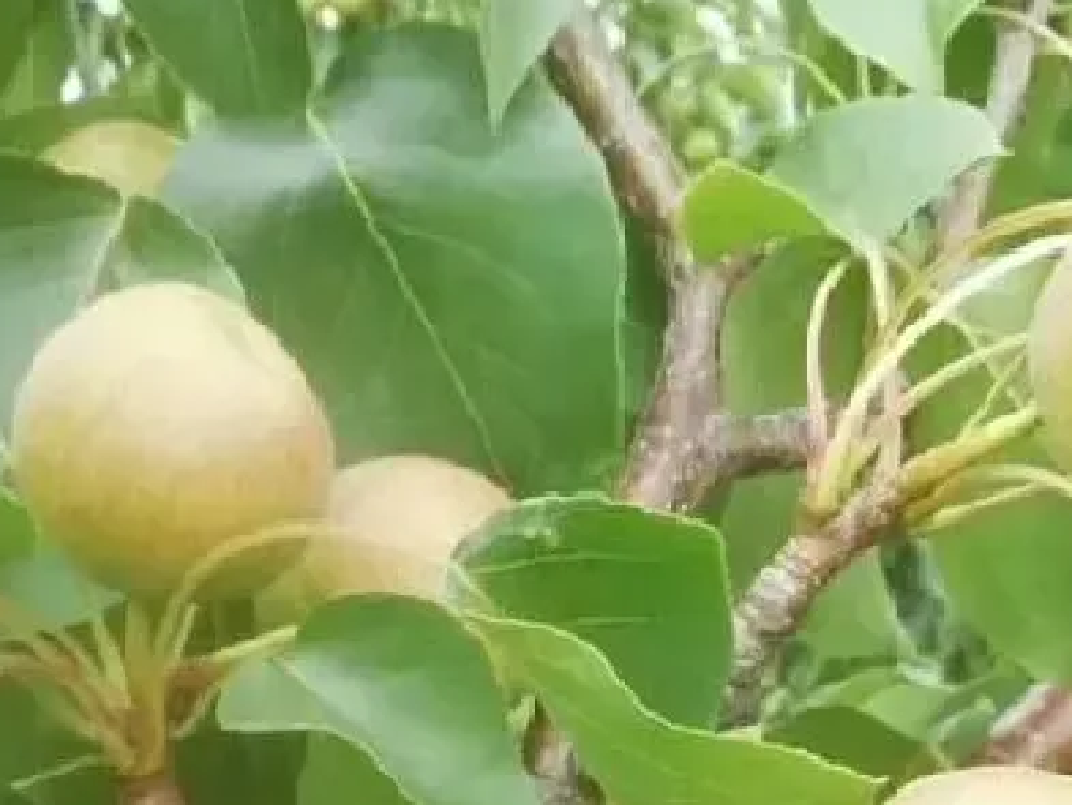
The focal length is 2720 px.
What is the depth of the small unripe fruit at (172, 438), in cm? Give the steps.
Opposite edges: (26, 507), (302, 367)
Physical span ≈ 4.0 cm
Span in the image = √((302 - 26)² + (507 - 367)²) = 309 px
Depth = focal length · physical span / span in the image = 2720 · 4.0 / 309 = 35.2 cm
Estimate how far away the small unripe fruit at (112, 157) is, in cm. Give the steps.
Opposite edges: (49, 146), (158, 190)
Physical span ≈ 1.9 cm
Span in the image = √((158 - 49)² + (190 - 146)²) = 118 px
Depth = focal length · physical span / span in the image = 2720 · 1.9 / 118 = 43.8 cm
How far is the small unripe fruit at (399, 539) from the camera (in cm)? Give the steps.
Opposite edges: (259, 616), (508, 496)
Physical span ≈ 3.9 cm
Span in the image = √((508 - 259)² + (616 - 496)²) = 276 px
Depth = focal length · physical span / span in the image = 2720 · 3.9 / 276 = 38.4 cm
